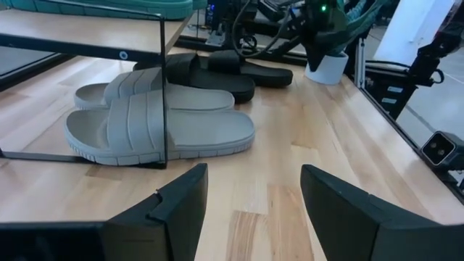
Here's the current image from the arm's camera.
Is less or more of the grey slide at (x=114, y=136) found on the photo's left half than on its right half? more
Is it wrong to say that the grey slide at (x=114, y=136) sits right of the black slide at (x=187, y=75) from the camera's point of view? yes
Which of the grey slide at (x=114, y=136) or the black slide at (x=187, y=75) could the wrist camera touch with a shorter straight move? the grey slide
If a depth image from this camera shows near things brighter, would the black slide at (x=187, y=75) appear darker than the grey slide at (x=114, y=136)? yes
